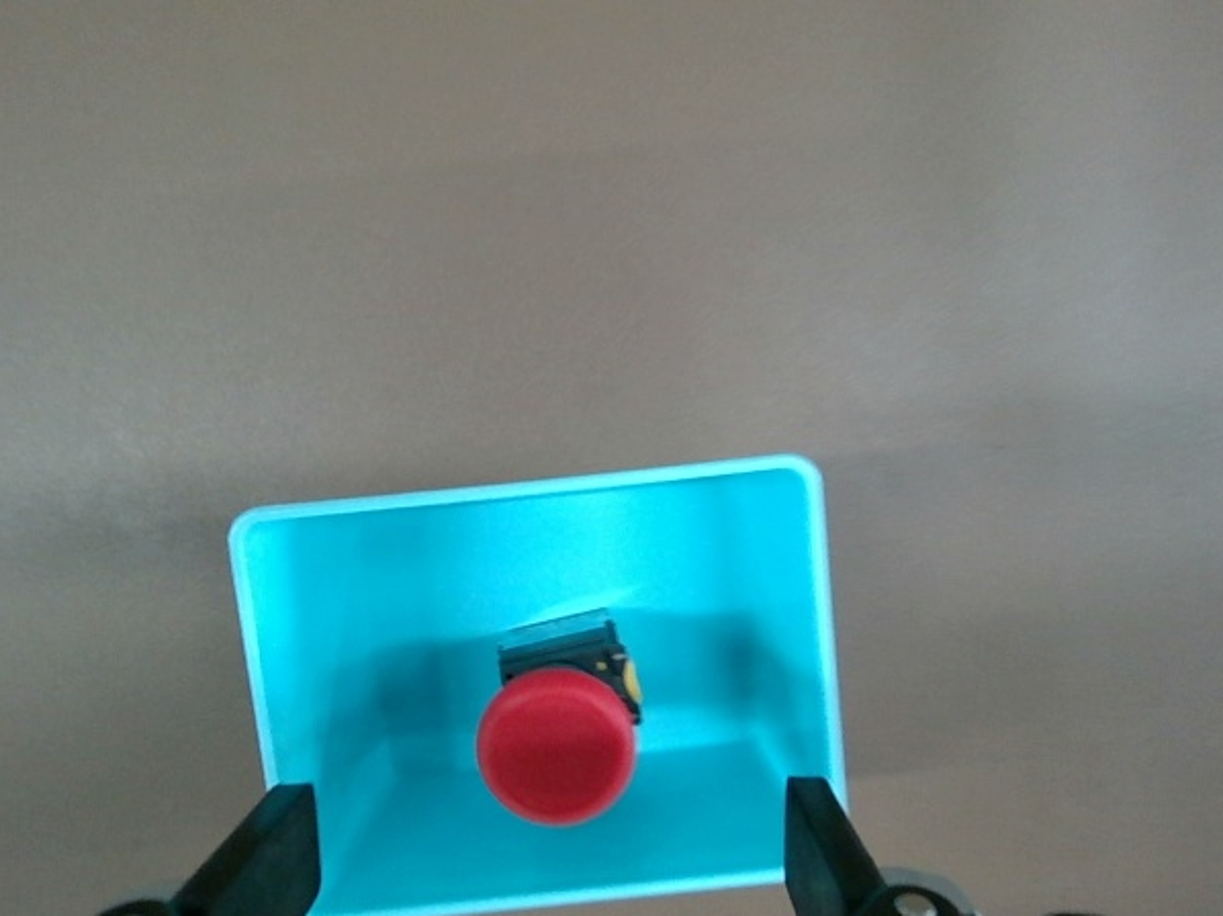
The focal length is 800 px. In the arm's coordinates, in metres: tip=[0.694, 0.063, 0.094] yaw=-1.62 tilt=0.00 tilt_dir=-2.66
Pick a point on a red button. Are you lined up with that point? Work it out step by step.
Red button: at (555, 741)
Spot straight below the gripper: (561, 753)
Error right in the picture: about -0.001 m
Error up in the picture: about 0.003 m
Picture right, in the arm's axes = (cos(yaw), sin(yaw)) = (cos(-1.62), sin(-1.62)) = (-0.049, -0.999)
Picture up, in the arm's axes = (-sin(yaw), cos(yaw)) = (0.999, -0.049)
Move = error right * picture right + error up * picture up = -0.001 * (-0.049, -0.999) + 0.003 * (0.999, -0.049) = (0.003, 0.001) m
Goal = tip + move = (0.694, 0.063) + (0.003, 0.001) = (0.697, 0.064) m
Distance to move = sqrt(0.003^2 + 0.001^2) = 0.003 m
Lined up (within 0.02 m)? 0.003 < 0.02, so yes
